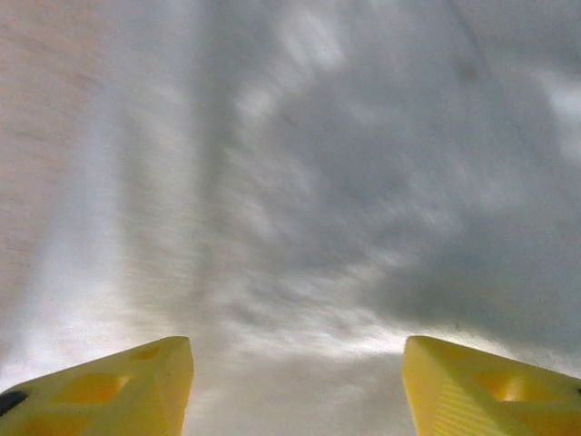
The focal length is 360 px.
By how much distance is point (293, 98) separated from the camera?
106 millimetres

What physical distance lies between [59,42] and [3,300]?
12.5 centimetres

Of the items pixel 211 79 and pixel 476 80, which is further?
pixel 211 79

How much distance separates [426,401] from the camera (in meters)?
0.080

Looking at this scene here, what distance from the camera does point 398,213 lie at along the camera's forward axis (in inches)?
4.12

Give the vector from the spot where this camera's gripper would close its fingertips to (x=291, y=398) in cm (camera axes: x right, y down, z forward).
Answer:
(-0.1, 3.1, 3.9)

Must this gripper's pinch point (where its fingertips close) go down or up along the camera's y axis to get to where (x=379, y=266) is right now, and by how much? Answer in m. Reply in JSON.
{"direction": "up", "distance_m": 0.021}

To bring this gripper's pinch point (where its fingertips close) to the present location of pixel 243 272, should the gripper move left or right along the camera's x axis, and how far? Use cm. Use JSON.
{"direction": "left", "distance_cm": 1.8}

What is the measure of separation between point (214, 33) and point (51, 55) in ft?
0.223

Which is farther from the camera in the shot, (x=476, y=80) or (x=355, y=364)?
(x=355, y=364)

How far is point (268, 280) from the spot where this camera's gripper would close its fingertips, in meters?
0.035

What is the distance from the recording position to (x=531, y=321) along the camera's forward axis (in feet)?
0.328

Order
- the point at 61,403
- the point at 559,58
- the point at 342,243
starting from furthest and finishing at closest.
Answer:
the point at 342,243 > the point at 559,58 > the point at 61,403

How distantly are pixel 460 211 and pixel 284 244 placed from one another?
2.13 inches

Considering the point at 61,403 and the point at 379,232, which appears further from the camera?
the point at 379,232

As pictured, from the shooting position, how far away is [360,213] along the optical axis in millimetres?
108

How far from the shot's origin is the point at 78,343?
0.529 feet

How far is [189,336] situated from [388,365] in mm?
76

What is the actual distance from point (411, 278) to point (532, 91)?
5.9 cm

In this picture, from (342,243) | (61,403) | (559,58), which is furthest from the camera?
(342,243)

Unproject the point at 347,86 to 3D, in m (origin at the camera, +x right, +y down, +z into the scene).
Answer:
(0.016, -0.038, 0.101)

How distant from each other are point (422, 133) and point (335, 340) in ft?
0.235

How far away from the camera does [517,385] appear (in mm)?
69

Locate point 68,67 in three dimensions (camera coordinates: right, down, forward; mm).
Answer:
(-81, -56, 128)

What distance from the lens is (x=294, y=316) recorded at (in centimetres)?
12.3

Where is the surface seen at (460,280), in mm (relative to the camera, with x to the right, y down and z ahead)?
(49, 17, 103)

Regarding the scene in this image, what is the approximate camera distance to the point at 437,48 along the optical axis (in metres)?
0.092
